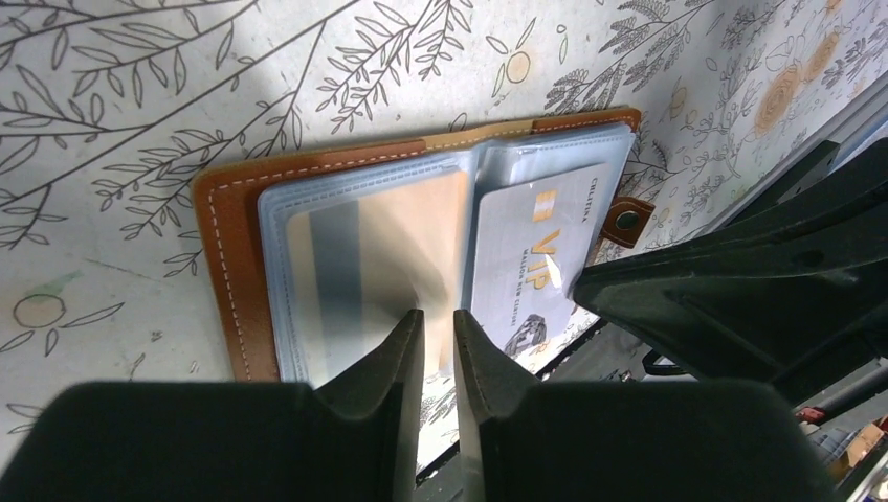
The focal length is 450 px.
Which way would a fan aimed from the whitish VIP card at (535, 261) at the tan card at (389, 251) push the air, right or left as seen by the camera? Left
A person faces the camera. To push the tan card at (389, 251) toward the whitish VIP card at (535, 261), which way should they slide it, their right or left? Left
